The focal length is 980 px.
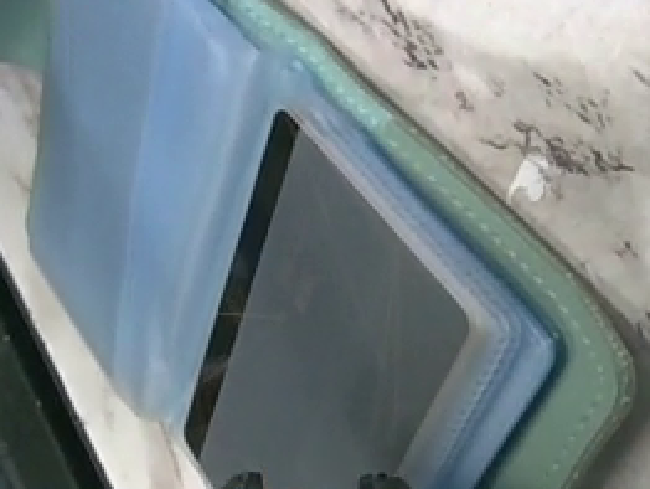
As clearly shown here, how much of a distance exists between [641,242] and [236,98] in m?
0.08

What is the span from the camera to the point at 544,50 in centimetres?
13.3

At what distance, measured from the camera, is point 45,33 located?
0.24m

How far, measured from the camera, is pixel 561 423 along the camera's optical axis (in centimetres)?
13.2

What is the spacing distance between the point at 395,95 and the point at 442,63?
12 mm

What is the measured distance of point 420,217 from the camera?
0.14 meters

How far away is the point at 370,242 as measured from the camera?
0.15 m

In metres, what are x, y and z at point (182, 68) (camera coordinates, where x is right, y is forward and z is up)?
(-0.026, 0.181, 0.031)

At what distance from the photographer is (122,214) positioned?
0.690 feet

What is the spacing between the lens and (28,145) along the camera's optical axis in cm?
26.6

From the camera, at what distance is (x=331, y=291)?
0.16 meters

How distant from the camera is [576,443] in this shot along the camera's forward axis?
0.428 ft

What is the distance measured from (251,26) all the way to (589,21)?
6.5 centimetres

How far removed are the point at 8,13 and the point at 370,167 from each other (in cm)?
12.0

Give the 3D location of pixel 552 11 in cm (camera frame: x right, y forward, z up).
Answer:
(3.0, 13.1, 3.0)

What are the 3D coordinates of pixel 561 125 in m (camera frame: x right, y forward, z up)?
(0.032, 0.133, 0.016)

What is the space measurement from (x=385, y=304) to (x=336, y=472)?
3.6 centimetres
